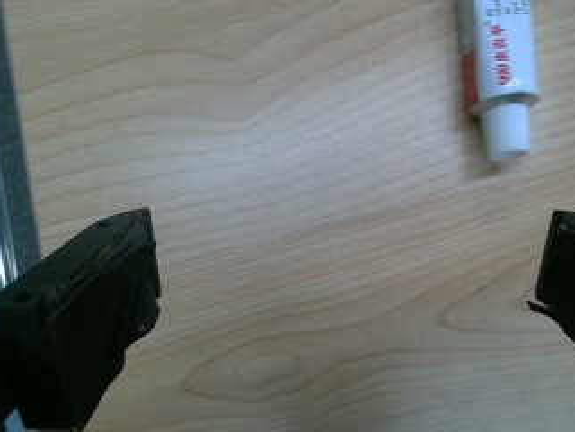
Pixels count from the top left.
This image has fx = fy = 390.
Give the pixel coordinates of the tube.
(498, 76)
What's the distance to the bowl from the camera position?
No bowl visible
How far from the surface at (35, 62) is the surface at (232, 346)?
About 5.5 inches
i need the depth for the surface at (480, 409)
About 5.2 inches
